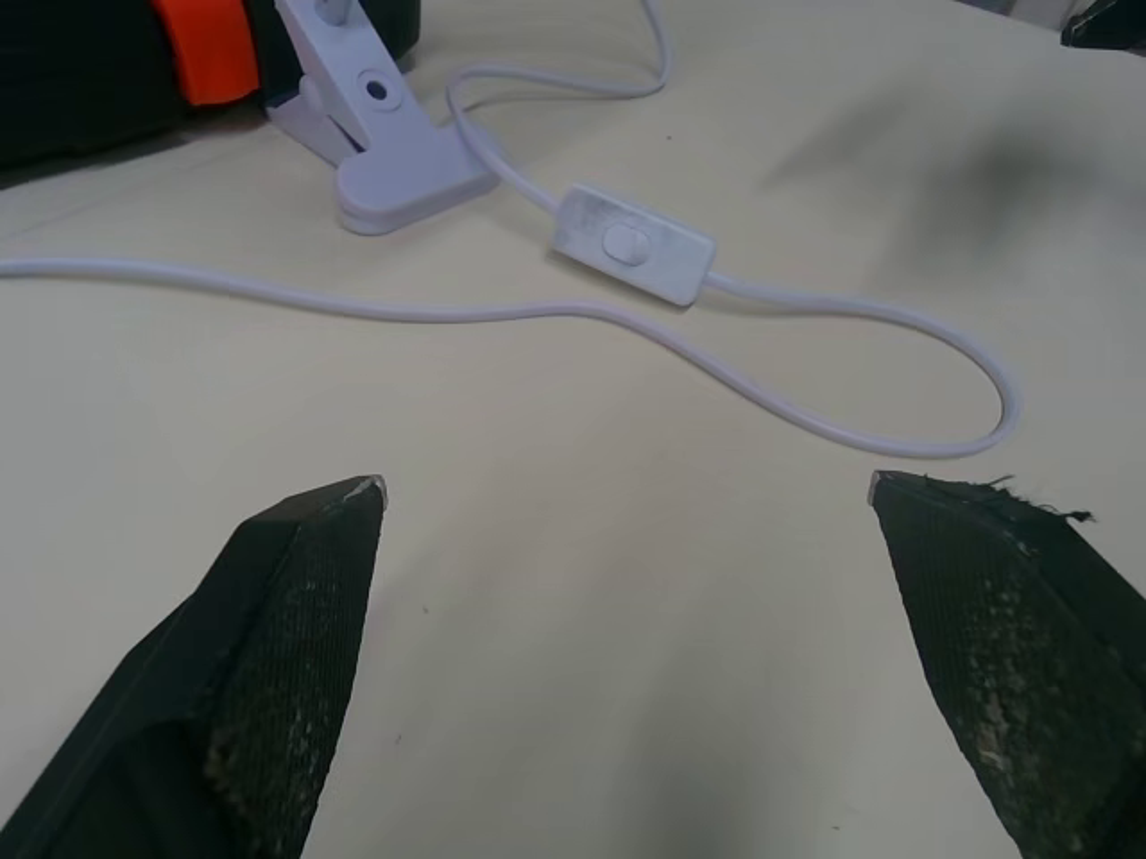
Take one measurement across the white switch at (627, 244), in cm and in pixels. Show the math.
Real size ≈ 1.7 cm
Edges: (606, 234), (649, 256)
Size in the image = √((649 - 606)² + (256 - 234)²) = 48 px
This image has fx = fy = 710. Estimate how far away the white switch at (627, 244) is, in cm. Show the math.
Distance from the camera = focal length · real size / size in the image = 710 · 1.7 / 48 = 25.1 cm
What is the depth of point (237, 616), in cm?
6.3
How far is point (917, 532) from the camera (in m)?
0.090
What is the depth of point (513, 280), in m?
0.253
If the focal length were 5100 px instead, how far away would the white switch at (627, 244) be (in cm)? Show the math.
Distance from the camera = focal length · real size / size in the image = 5100 · 1.7 / 48 = 180.6 cm
